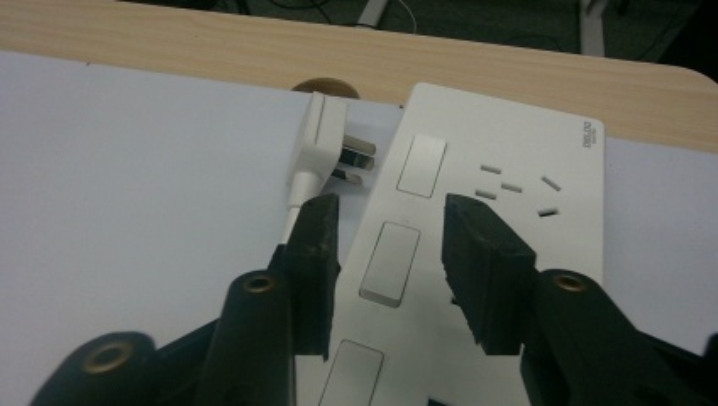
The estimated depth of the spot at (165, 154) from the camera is 19.1 cm.
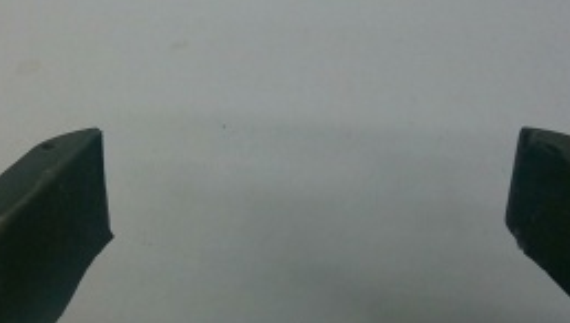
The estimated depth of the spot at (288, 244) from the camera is 14.2 cm.
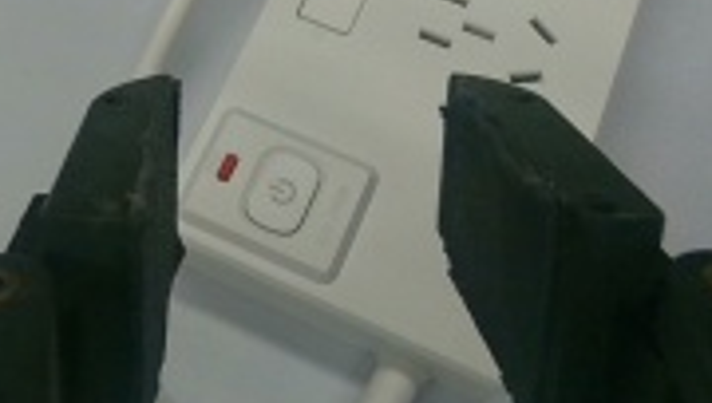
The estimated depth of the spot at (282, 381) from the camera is 20.8 cm.
